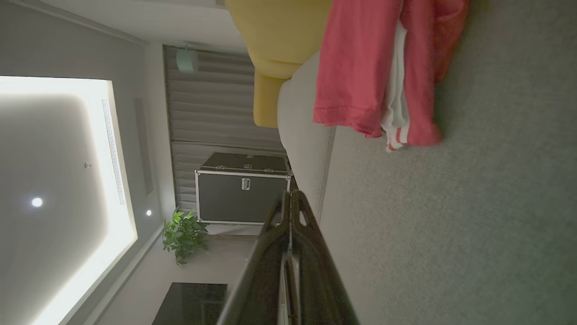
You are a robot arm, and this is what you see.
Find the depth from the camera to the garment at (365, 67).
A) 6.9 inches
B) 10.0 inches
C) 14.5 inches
A)
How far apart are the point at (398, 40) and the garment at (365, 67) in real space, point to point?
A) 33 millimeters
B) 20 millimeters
A)
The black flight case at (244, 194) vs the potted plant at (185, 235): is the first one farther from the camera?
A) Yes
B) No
B)
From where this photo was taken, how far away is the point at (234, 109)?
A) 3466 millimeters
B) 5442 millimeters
A)
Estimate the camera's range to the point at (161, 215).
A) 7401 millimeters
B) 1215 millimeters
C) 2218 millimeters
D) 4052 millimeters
D)
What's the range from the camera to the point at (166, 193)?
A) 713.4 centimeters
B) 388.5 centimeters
B)
